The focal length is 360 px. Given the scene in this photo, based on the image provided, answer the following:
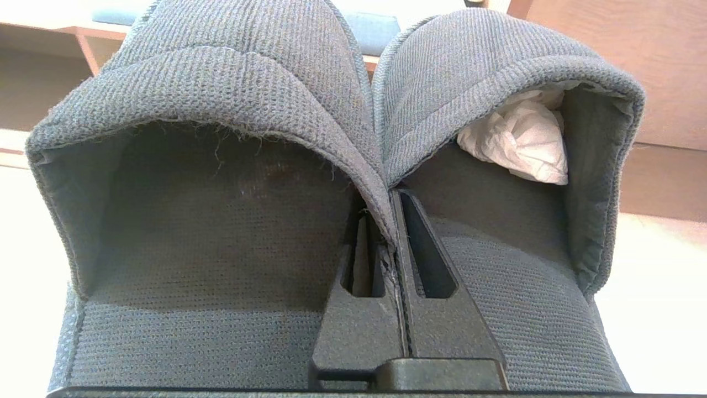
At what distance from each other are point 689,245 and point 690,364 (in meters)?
0.378

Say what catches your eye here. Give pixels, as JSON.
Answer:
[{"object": "slippers", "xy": [221, 111]}]

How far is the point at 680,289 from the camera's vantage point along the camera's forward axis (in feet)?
2.757

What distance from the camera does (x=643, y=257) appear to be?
90.8 centimetres

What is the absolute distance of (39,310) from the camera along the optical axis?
2.274ft

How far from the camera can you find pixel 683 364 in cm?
71.6

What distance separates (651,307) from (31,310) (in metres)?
1.327

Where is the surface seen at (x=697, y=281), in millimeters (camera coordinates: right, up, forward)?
(846, -206, 859)

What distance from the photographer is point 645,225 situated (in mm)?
973

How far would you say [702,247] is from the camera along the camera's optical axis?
93.8cm

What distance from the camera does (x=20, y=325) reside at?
67.4cm

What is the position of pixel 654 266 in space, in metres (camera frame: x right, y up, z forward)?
(0.761, -0.172, 0.883)

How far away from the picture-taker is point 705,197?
1047 mm
